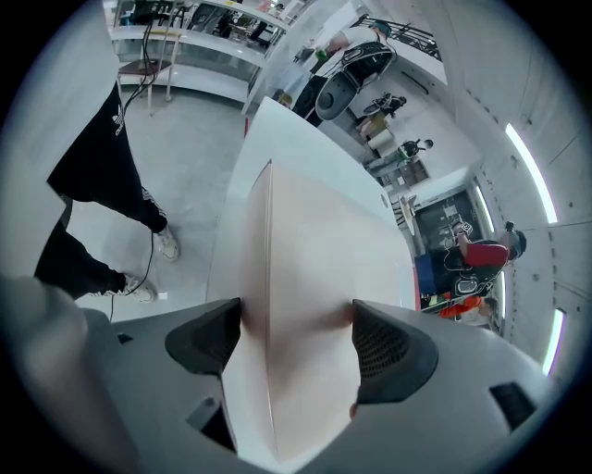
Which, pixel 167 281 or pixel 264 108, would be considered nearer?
pixel 264 108

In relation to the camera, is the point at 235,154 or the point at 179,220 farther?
the point at 235,154

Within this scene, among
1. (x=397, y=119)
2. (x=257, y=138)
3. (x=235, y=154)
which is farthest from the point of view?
(x=397, y=119)

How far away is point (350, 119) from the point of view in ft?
11.23

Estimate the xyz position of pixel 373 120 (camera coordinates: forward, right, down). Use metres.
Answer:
(3.026, 2.247, -3.241)

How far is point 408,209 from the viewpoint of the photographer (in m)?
1.38

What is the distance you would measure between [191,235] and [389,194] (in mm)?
4501

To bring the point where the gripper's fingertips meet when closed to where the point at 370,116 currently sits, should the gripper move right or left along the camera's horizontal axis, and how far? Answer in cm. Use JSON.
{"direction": "right", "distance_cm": 217.2}

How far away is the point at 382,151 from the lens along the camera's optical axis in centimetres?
359.6

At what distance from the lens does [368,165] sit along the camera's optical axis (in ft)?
10.71

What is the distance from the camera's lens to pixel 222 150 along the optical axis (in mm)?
1006

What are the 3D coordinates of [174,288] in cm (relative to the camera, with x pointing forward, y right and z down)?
(62.5, -69.5, 31.5)

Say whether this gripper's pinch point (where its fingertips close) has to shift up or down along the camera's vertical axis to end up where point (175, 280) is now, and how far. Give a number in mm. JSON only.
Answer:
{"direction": "down", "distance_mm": 216}

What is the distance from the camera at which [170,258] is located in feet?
2.12

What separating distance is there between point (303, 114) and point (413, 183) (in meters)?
3.66

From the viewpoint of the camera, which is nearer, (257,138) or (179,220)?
(257,138)

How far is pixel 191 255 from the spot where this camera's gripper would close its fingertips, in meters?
0.89

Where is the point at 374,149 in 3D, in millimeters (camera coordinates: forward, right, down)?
(3594, 2460, -2615)

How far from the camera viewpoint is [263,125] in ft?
0.73

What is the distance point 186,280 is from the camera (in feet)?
2.23

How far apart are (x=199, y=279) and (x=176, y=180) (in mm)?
676

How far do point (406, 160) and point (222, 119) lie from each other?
3.68 metres

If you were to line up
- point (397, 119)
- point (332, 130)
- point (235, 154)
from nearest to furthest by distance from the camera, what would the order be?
point (235, 154), point (332, 130), point (397, 119)

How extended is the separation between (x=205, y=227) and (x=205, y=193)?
0.25 m

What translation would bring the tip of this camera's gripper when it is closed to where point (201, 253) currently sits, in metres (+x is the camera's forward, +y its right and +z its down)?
(0.664, -0.577, 0.068)

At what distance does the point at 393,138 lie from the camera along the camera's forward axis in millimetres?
3234

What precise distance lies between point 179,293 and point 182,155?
37.62 inches
